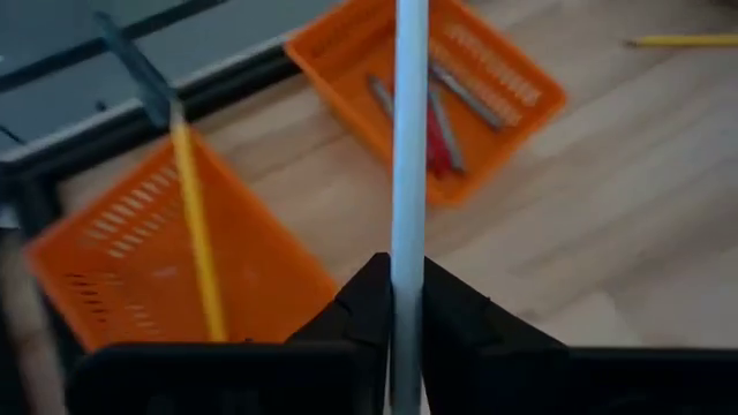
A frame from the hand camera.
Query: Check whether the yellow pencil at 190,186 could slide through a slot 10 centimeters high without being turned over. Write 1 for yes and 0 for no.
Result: 1
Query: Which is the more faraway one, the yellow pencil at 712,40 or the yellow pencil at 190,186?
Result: yellow pencil at 712,40
